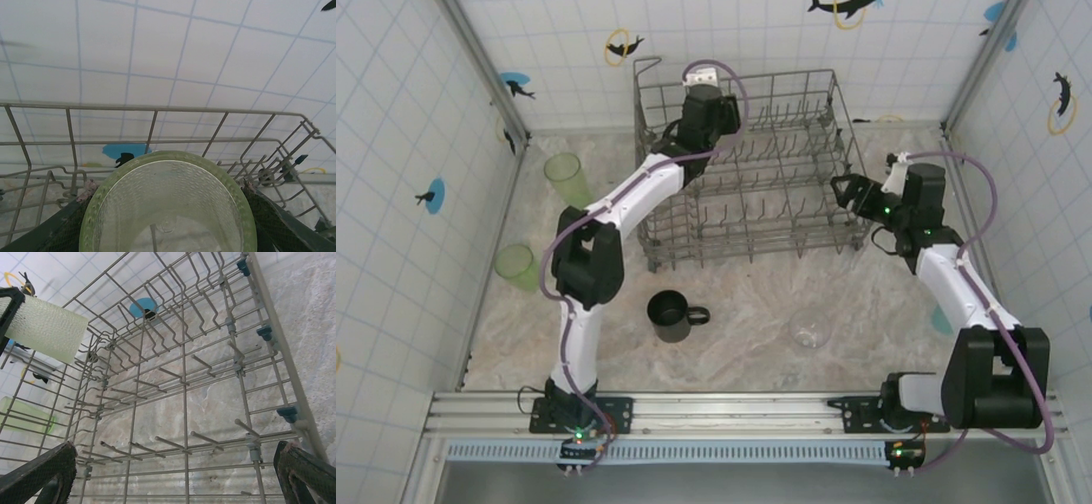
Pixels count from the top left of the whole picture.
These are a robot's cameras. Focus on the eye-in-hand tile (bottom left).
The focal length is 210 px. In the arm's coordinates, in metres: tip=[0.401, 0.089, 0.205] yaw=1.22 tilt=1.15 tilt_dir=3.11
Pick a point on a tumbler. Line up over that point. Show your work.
Tumbler: pixel (44, 328)
Spot straight below the gripper: (276, 488)
Error right in the image: about -0.193 m
Error up in the image: about 0.186 m
Image right, in the arm's axes = (cos(yaw), sin(yaw)) = (cos(1.22), sin(1.22)) = (0.344, 0.939)
Image up, in the arm's axes = (-sin(yaw), cos(yaw)) = (-0.939, 0.344)
Move = error right * image right + error up * image up = -0.193 * (0.344, 0.939) + 0.186 * (-0.939, 0.344) = (-0.241, -0.117) m
Target = tip + move = (0.401, 0.089) + (-0.241, -0.117) = (0.160, -0.028) m
Length of the move = sqrt((-0.241)^2 + (-0.117)^2) = 0.268 m
Already lined up (within 0.02 m)? 0.268 >= 0.02, so no
